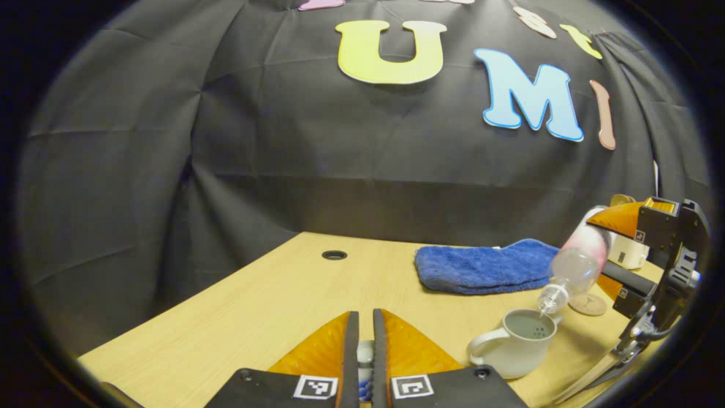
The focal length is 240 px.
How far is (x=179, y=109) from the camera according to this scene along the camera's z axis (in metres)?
0.516

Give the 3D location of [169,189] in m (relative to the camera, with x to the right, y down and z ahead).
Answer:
(-0.601, -0.058, 0.547)

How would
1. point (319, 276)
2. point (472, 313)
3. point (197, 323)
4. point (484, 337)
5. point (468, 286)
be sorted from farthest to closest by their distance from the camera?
point (319, 276)
point (468, 286)
point (472, 313)
point (197, 323)
point (484, 337)

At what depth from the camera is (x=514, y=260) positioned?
405 millimetres

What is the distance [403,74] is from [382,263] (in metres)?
0.561

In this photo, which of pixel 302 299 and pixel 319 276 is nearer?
pixel 302 299

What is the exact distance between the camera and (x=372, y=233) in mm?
661

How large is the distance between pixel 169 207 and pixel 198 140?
0.261 meters

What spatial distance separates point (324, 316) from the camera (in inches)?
11.13

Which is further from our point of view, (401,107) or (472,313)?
(401,107)

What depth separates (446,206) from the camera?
0.605m

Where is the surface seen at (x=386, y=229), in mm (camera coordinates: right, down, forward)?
(67, 83, 650)

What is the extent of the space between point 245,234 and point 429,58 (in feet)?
2.706

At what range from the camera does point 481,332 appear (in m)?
0.239

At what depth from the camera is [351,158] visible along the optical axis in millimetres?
612

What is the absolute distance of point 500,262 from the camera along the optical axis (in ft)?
1.324

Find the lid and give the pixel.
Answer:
(365, 353)

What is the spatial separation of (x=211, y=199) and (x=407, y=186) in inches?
23.71
